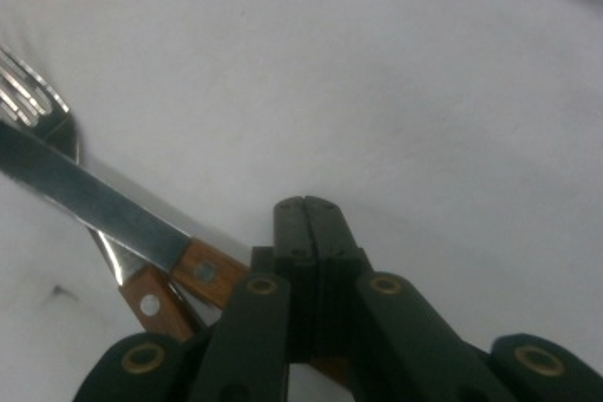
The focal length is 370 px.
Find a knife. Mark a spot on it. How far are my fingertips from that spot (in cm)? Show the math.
Where the fingertips would meet: pixel (299, 222), depth ≈ 11.2 cm
Knife: pixel (208, 272), depth ≈ 9.1 cm
Ahead = object depth - fingertip depth = 9.1 - 11.2 = -2.1 cm
Right of the fingertips ≈ -2.4 cm
Down from the fingertips ≈ 1.1 cm
Distance = √(ahead² + right² + down²) = √((-2.1)² + (-2.4)² + 1.1²) = 3.4 cm
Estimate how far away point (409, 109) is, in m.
0.116
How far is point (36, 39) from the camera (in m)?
0.133
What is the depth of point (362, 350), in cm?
6.7
